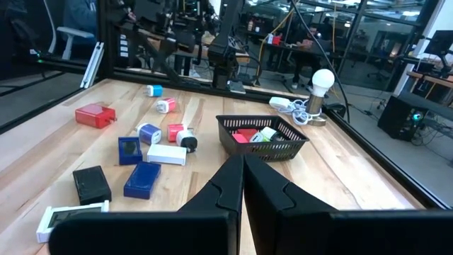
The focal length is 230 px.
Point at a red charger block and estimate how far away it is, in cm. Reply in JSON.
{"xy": [95, 115], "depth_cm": 43.7}
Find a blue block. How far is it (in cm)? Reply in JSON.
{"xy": [139, 184], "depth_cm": 30.6}
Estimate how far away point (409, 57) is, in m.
3.267
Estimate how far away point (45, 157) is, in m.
0.344
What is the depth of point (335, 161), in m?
0.492
